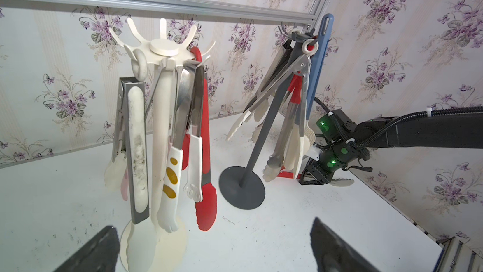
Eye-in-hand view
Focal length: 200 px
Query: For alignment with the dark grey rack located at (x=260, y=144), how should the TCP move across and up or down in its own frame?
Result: 11.0 cm to the right, then 17.4 cm down
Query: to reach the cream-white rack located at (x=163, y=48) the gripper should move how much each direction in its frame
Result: 4.7 cm to the left, then 6.4 cm up, then 12.2 cm forward
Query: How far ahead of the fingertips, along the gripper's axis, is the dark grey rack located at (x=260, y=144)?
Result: 34.5 cm
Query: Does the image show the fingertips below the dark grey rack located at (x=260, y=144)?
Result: yes
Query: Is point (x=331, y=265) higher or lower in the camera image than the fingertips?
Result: lower
